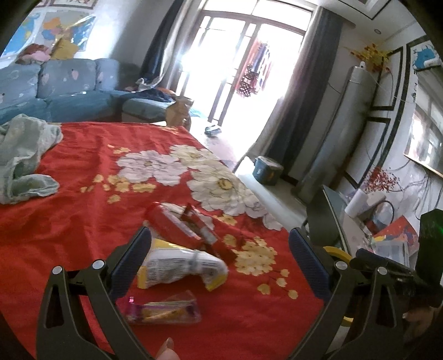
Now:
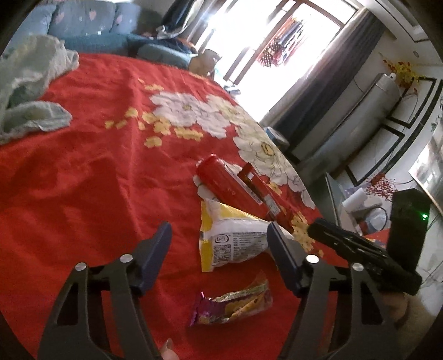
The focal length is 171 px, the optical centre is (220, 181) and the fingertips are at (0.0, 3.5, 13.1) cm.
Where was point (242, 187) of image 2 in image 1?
[175, 225]
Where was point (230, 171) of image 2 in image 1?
[169, 213]
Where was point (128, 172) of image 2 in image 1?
[92, 222]
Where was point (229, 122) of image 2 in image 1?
[187, 168]
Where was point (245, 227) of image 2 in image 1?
[167, 254]
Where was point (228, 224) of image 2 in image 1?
[156, 253]
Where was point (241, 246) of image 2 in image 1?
[164, 269]
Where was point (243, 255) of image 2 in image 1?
[168, 277]
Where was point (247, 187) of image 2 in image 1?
[182, 224]
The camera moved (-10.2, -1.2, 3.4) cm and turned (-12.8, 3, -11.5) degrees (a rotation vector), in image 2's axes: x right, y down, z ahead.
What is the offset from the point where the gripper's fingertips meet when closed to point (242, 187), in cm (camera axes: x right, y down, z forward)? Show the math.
In image 1: (175, 225)
Lens distortion: small
Corrected for the turn = (175, 225) rotated by (12.8, -3, 11.5) degrees = (163, 176)
Parallax in x = 163 - 242 = -79 px
Pixels from centre = 163 - 220 = -57 px
Depth = (focal length * move right - pixels from centre * move ahead) / parallax = (171 * (-10.2) - (-57) * 3.4) / (-79) = (-1744.2 - (-193.8)) / (-79) = -1550.4 / (-79) = 19.6 cm
Right of the camera = (x - centre x) * depth / focal length = (242 - 220) * 19.6 / 171 = 2.5 cm
Down from the camera = (y - centre y) * depth / focal length = (187 - 181) * 19.6 / 171 = 0.7 cm
From the fingertips = (right, down, depth) - fingertips = (2.5, 0.7, 19.6) - (0.0, 3.5, 13.1) = (2.5, -2.8, 6.5) cm
Between the fingers? no
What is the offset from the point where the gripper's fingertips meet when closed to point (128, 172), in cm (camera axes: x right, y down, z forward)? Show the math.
In image 1: (92, 222)
Lens distortion: too large to triangulate
Depth by eye: about 13.8 cm
Right of the camera: about -8.3 cm
Down from the camera: about -0.8 cm
From the fingertips = (right, down, depth) - fingertips = (-8.3, -0.8, 13.8) - (0.0, 3.5, 13.1) = (-8.3, -4.3, 0.7) cm
Between the fingers? no
